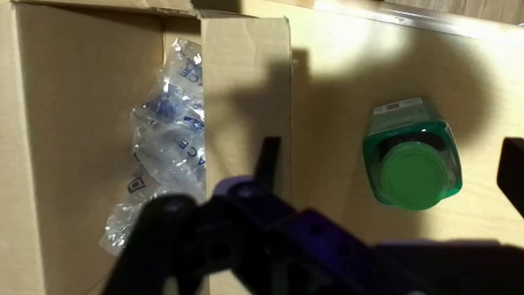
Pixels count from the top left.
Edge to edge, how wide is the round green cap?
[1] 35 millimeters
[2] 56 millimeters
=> 2
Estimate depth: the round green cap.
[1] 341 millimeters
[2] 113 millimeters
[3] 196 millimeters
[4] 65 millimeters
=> 1
